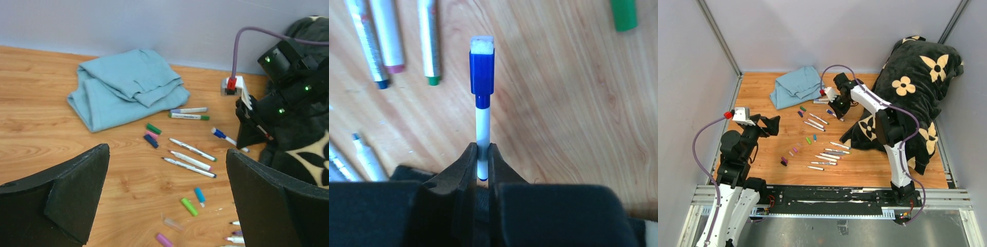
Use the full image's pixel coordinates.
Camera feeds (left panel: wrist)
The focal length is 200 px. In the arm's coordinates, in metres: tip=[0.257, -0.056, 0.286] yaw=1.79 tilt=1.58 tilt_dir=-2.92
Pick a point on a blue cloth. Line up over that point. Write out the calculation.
Blue cloth: at (125, 84)
Where the gripper would land: (126, 234)
Offset right in the image ≈ -0.059 m
Offset up in the image ≈ 0.339 m
Image right, in the arm's axes = (cos(yaw), sin(yaw)) = (cos(1.79), sin(1.79)) = (-0.217, 0.976)
Image up, in the arm's axes = (-sin(yaw), cos(yaw)) = (-0.976, -0.217)
Move = offset right × image right + offset up × image up = -0.059 × (-0.217, 0.976) + 0.339 × (-0.976, -0.217) = (-0.318, -0.131) m
Goal = tip + move = (0.257, -0.056) + (-0.318, -0.131) = (-0.061, -0.187) m
Distance to move = √((-0.318)² + (-0.131)²) = 0.344 m
Lined up already (within 0.02 m)? 0.344 ≥ 0.02, so no
